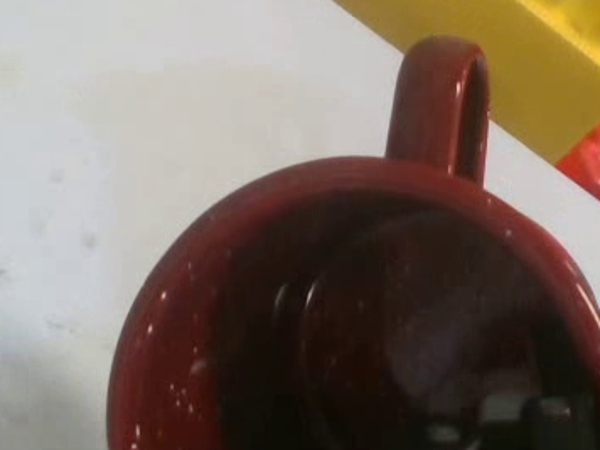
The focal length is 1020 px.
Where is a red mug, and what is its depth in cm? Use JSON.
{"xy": [351, 299], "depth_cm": 22.8}
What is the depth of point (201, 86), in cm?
48.3
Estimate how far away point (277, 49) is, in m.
0.521
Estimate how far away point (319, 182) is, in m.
0.173
